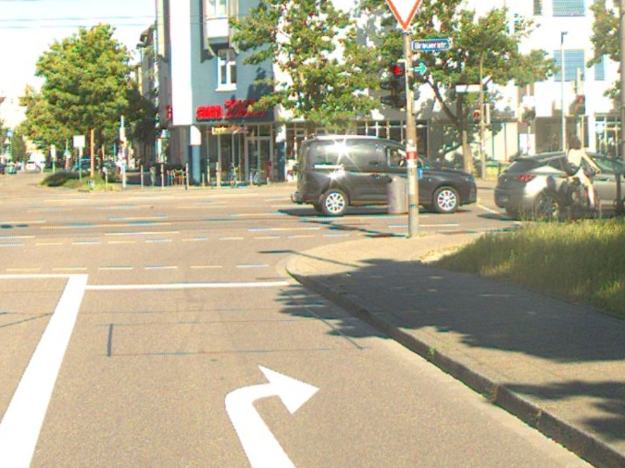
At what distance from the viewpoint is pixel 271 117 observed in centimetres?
7465

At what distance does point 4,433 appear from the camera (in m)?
8.80

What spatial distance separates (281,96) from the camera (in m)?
67.9

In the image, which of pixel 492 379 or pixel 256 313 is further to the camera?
pixel 256 313

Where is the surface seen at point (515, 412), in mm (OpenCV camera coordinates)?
(1252, 1055, 9242)

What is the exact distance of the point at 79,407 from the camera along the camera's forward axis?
32.0 feet

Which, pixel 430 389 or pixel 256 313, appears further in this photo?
pixel 256 313

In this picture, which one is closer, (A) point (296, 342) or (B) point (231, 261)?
(A) point (296, 342)

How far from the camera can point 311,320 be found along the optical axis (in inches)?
593

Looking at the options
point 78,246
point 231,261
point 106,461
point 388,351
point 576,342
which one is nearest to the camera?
point 106,461

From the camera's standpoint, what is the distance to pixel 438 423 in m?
9.08

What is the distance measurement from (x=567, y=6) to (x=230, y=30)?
59.4 feet

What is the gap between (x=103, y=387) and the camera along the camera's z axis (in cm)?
1075

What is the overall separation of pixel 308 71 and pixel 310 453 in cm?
5603

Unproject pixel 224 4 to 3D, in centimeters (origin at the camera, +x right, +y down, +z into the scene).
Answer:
(-447, -1121, 7603)

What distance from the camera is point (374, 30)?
77340 mm

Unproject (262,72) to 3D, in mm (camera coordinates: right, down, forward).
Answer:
(-2486, -7723, 74761)

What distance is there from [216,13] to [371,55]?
1275cm

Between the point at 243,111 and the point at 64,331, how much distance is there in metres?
61.6

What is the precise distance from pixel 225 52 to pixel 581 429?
6896 cm

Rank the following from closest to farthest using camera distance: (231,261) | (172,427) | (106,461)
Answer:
(106,461) < (172,427) < (231,261)

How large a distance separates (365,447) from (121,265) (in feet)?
50.7

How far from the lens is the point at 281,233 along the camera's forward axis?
98.5 feet
